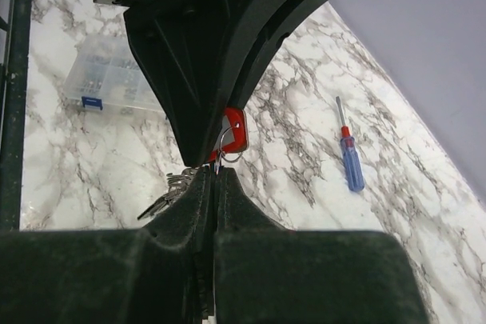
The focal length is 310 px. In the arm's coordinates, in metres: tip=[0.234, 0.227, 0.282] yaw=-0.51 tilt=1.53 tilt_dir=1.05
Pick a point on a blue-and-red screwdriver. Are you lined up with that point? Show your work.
Blue-and-red screwdriver: at (352, 162)
Going straight down, the gripper lands at: (169, 292)
Offset right in the image ≈ 0.271 m
Offset up in the image ≈ 0.201 m
Image right, in the arm's axes = (cos(yaw), sin(yaw)) = (cos(-0.51), sin(-0.51)) = (0.873, -0.488)
Image up, in the arm's axes = (-sin(yaw), cos(yaw)) = (0.488, 0.873)
Move = offset right × image right + offset up × image up = 0.271 × (0.873, -0.488) + 0.201 × (0.488, 0.873) = (0.335, 0.043) m
New position = tip + move = (0.234, 0.227) + (0.335, 0.043) = (0.569, 0.270) m
Distance to move = √(0.335² + 0.043²) = 0.338 m
Lined up (within 0.02 m)? 0.338 ≥ 0.02, so no
